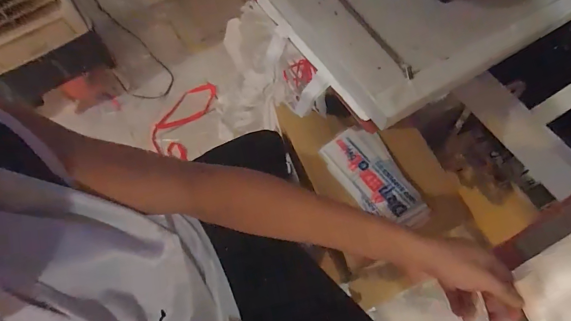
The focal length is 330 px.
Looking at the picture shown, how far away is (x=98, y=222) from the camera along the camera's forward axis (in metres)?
0.269

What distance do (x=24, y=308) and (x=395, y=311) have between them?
3.644 feet

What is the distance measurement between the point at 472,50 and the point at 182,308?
0.549 m

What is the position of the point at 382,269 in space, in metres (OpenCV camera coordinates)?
(0.283, 0.315, 0.959)

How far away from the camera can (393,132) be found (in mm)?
813

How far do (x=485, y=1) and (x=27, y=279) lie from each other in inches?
26.91

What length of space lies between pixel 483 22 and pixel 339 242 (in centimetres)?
44.1

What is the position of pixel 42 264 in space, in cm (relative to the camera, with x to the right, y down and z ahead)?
(-14.1, 6.0, 19.9)

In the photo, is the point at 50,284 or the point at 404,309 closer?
the point at 50,284

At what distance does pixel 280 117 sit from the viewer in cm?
89.0

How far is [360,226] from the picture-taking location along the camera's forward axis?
1.308 ft

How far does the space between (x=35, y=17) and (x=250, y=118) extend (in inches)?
30.17

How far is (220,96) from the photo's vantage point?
5.015ft

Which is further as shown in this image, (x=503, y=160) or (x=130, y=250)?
(x=503, y=160)

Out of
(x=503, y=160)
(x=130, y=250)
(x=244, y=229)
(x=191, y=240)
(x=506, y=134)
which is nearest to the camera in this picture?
(x=130, y=250)

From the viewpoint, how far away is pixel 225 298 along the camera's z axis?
1.717 ft

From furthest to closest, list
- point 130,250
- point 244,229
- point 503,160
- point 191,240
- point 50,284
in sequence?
point 503,160 → point 191,240 → point 244,229 → point 130,250 → point 50,284

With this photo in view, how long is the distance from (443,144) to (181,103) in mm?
1100

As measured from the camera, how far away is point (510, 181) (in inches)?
39.98

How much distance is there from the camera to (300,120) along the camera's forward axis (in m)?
0.884

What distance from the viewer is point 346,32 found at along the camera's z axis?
56.2 cm

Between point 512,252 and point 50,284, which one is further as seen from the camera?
point 512,252

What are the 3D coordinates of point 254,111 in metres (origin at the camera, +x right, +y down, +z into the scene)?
(-0.122, -0.196, 1.327)
